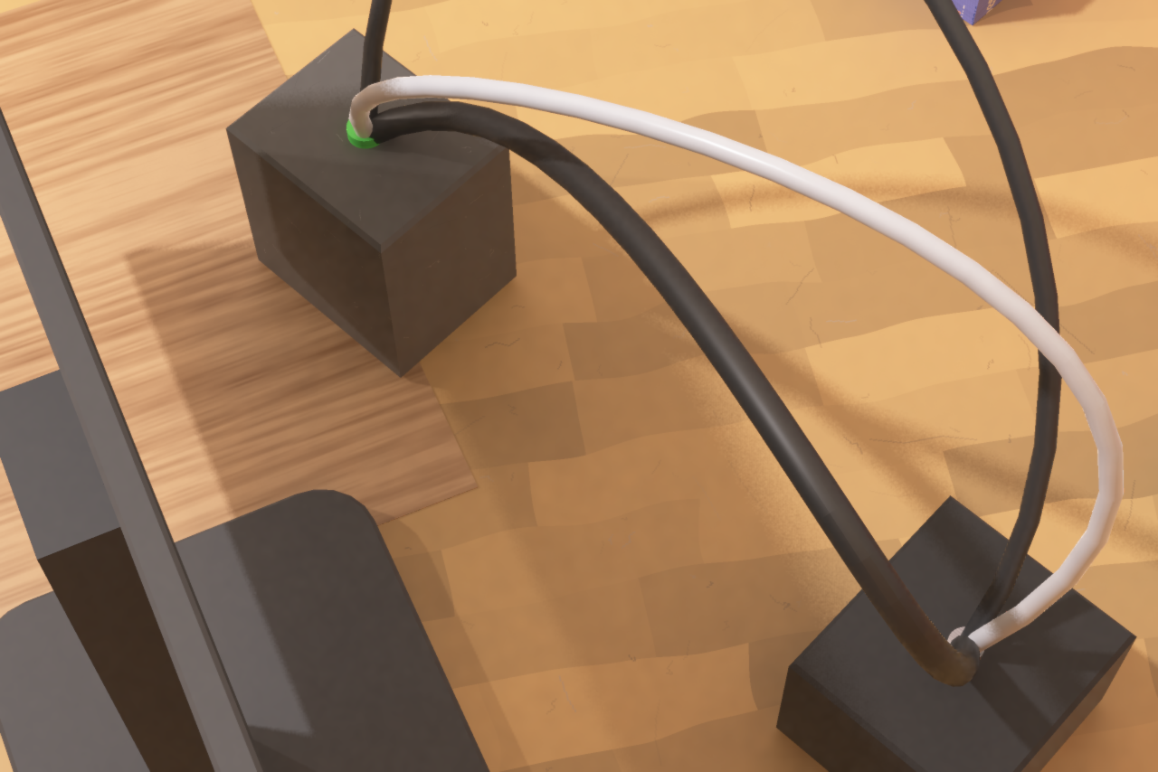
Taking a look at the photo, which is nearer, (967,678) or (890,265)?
(967,678)

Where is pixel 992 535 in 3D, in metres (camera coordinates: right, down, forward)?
(0.160, 0.058, 0.792)

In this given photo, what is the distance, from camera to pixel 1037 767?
789 mm

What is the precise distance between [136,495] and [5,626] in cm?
46.2

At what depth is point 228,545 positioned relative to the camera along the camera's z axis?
854mm

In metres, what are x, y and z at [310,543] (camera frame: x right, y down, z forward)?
(-0.112, 0.066, 0.854)

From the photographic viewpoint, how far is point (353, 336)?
913 mm

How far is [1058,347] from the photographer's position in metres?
0.632

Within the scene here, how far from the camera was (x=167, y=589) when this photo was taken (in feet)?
1.291

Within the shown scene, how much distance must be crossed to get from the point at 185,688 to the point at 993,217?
639 mm

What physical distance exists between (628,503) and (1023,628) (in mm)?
183

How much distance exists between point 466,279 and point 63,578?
1.167 ft

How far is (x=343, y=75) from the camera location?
86.5cm

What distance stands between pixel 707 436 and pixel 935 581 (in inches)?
5.73

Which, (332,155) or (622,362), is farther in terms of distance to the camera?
(622,362)

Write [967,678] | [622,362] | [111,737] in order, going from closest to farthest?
[967,678] → [111,737] → [622,362]

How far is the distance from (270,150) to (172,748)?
27.0 cm

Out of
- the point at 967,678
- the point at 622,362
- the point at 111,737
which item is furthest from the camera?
the point at 622,362

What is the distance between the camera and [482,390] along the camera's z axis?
903 mm

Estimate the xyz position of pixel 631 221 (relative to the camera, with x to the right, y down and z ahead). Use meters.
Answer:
(0.018, -0.056, 0.694)

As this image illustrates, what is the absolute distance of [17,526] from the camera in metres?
0.870

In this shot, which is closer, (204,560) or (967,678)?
(967,678)

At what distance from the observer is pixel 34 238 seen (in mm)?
436
